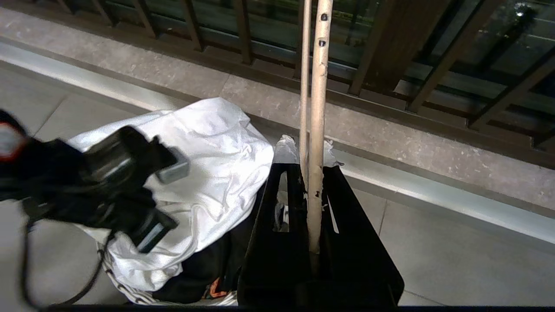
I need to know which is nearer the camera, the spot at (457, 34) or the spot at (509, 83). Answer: Going with the spot at (457, 34).
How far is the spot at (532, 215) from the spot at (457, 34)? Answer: They're about 20.2 in apart.
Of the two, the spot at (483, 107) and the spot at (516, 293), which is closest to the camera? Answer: The spot at (483, 107).
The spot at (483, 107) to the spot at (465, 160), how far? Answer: The distance is about 4.4 in.
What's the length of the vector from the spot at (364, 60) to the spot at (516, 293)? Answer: Best guess: 29.7 in.
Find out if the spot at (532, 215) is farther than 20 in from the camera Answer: Yes.
